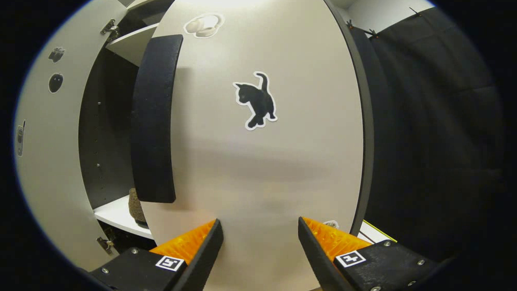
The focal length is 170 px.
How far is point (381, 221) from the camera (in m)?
0.612
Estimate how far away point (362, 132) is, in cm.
16.7
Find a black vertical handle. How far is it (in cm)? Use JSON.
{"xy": [154, 79], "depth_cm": 10.0}
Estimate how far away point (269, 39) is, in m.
0.148
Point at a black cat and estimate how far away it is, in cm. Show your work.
Location: (253, 96)
Edge pixels: (240, 104), (271, 95)
Size in the image = √((271 - 240)² + (104 - 95)²) = 32 px
True size ≈ 3.0 cm
Depth = focal length × true size / size in the image = 170 × 3.0 / 32 = 15.9 cm
